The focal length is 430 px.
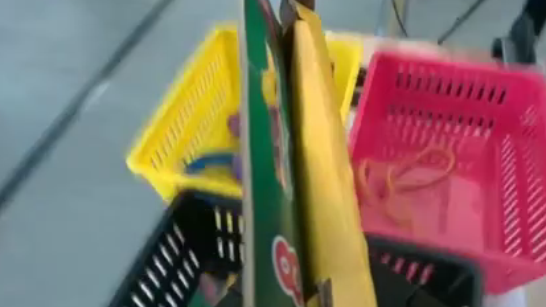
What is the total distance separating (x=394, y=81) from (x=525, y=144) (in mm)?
101

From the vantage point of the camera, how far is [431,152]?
0.341 metres

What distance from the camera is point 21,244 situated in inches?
45.92

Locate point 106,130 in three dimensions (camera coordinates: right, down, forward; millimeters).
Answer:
(-562, -77, 1448)

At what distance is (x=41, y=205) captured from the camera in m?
1.251

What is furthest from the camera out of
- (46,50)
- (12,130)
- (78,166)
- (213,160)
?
(46,50)

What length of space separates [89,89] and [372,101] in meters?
1.509

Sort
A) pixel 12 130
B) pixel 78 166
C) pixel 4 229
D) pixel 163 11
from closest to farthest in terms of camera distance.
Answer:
pixel 4 229
pixel 78 166
pixel 12 130
pixel 163 11

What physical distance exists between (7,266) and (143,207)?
0.385 m

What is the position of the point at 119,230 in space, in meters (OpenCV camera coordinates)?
(-0.423, 0.214, 1.168)

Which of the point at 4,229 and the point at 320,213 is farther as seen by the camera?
the point at 4,229

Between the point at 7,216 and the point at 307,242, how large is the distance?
4.606 feet

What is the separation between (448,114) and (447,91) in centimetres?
1.9

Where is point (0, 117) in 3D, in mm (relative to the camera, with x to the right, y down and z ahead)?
(-975, -129, 1528)

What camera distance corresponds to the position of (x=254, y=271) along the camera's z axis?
6.4 cm

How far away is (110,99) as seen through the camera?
1.557m

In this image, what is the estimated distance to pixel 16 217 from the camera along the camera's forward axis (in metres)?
1.228

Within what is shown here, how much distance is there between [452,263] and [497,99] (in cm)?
15.9

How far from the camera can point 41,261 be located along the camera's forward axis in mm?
1125

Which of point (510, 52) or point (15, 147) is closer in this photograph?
point (510, 52)

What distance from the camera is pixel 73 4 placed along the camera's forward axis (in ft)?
6.719

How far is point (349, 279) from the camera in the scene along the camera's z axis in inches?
2.87

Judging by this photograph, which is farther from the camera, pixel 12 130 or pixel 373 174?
pixel 12 130
